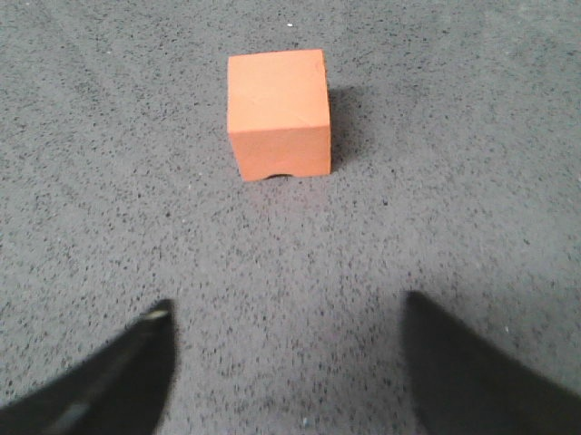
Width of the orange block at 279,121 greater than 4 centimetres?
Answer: Yes.
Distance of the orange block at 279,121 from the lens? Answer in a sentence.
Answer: Measured from the camera, the orange block at 279,121 is 26.6 centimetres away.
